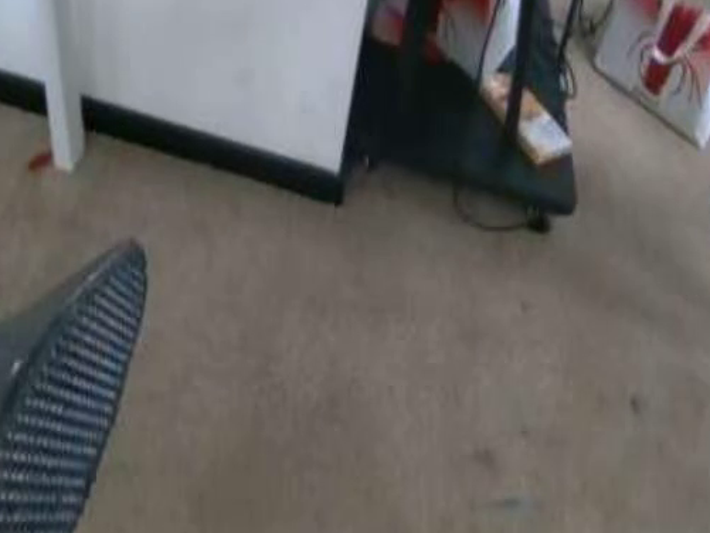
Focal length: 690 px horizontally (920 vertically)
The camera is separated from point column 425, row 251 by 114.7 cm.
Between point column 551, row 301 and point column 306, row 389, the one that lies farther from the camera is point column 551, row 301.
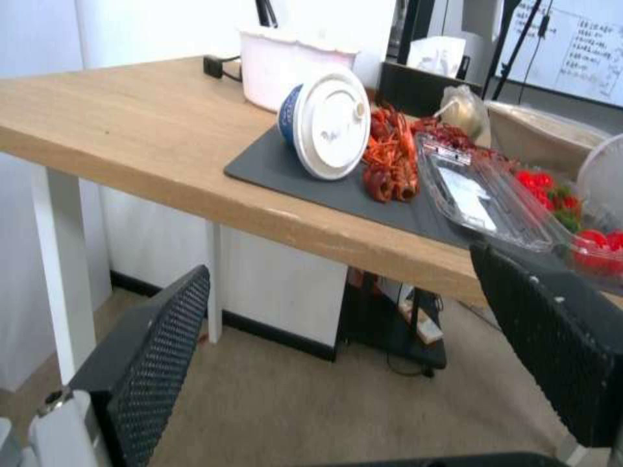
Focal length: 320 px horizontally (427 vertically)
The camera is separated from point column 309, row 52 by 45.9 cm.
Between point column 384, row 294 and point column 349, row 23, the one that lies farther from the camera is point column 384, row 294.
